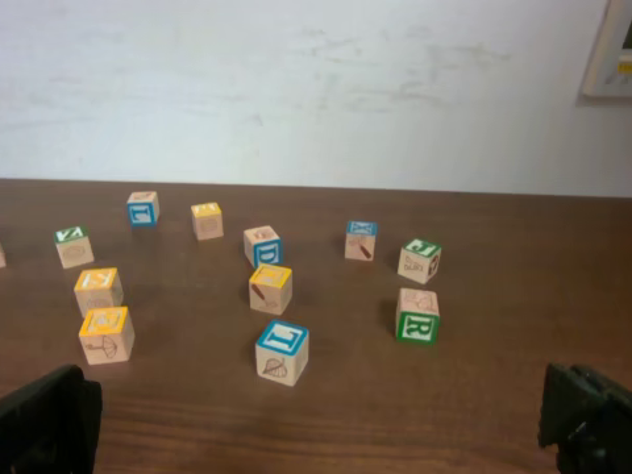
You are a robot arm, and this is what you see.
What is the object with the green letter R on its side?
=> It is a wooden alphabet block.
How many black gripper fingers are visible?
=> Two
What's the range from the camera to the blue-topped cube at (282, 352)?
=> The depth is 29.8 centimetres.
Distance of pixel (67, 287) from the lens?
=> Close to 40.2 centimetres.
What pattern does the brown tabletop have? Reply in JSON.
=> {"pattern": "wood grain"}
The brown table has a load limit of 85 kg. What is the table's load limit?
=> 85 kg
